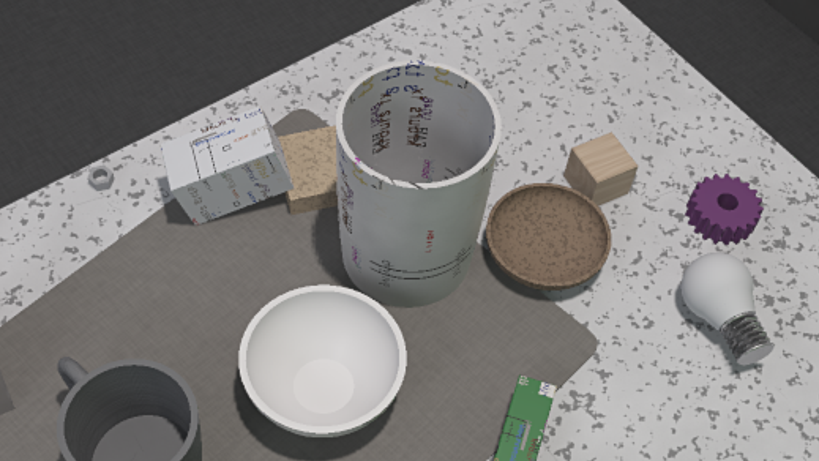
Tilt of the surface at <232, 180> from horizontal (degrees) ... 90°
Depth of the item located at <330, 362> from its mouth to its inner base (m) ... 0.041 m
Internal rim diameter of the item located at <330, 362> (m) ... 0.095 m
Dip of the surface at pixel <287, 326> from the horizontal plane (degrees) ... 56°
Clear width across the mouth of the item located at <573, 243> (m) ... 0.081 m
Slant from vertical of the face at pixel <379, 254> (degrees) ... 2°
